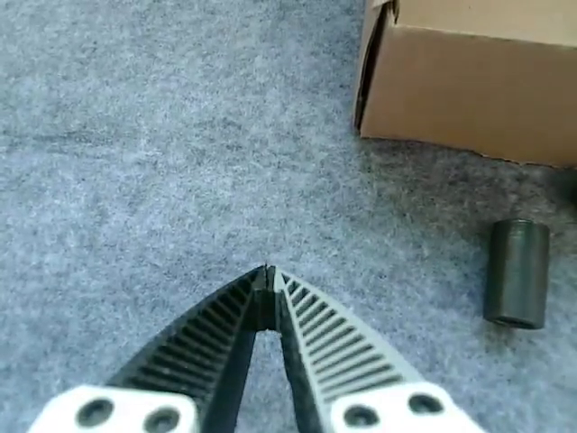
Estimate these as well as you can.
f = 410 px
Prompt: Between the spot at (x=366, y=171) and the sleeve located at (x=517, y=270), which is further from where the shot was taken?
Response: The spot at (x=366, y=171) is deeper.

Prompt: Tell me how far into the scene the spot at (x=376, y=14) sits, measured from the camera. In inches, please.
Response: Its depth is about 4.4 in.

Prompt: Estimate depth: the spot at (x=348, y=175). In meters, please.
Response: 0.158 m.

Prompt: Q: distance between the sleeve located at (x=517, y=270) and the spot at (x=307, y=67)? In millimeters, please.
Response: Just about 113 mm.

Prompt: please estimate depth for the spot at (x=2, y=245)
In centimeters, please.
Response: Maybe 15.5 cm.

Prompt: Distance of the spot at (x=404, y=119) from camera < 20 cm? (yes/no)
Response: yes

